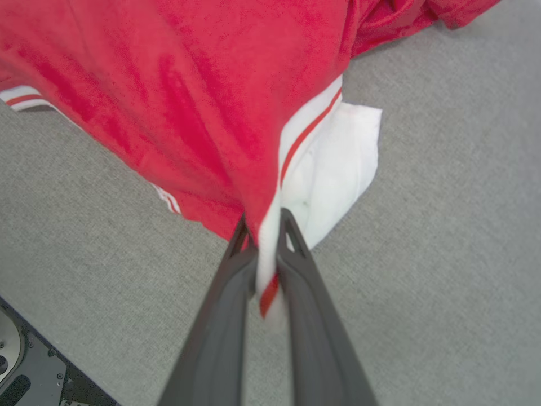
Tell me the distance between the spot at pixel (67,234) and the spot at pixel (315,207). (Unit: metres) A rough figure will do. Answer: It comes to 0.16 metres.
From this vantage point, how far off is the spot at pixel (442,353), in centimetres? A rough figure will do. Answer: Looks like 19 centimetres.
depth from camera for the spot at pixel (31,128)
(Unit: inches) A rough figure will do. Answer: Approximately 7 inches.
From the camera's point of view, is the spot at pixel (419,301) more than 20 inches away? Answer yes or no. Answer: No.
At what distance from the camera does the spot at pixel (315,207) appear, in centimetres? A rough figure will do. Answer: Looks like 16 centimetres.
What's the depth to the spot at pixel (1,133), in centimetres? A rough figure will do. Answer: The depth is 17 centimetres.
